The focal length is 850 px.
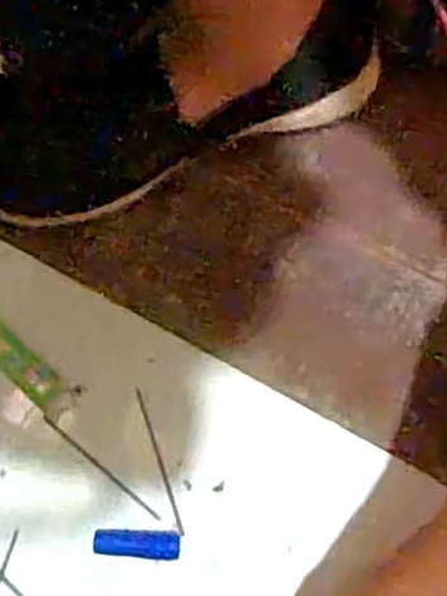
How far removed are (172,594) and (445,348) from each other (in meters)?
0.211

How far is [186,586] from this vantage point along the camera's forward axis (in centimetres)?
44.7

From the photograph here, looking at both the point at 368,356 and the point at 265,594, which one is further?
the point at 368,356

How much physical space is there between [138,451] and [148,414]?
22 millimetres

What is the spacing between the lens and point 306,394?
0.494 meters

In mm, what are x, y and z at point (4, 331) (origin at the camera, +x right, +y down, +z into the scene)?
(-129, 20, 493)

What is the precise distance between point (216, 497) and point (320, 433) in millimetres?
70

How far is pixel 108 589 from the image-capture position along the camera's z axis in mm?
448

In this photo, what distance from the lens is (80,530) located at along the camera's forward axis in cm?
46.0

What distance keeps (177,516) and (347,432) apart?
107 millimetres

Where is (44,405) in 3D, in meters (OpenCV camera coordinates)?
(-0.104, 0.063, 0.486)

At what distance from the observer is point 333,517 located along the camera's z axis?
0.460 m

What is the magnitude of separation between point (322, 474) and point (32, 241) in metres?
0.218

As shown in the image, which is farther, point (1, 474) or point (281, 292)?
point (281, 292)

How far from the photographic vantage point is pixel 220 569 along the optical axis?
45.0 centimetres

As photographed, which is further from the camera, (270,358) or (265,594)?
(270,358)

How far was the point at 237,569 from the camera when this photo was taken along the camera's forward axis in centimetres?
44.9

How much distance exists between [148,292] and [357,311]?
0.126m

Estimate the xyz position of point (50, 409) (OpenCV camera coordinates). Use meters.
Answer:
(-0.100, 0.065, 0.485)

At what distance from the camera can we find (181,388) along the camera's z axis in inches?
19.41

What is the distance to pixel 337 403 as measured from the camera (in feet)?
1.609
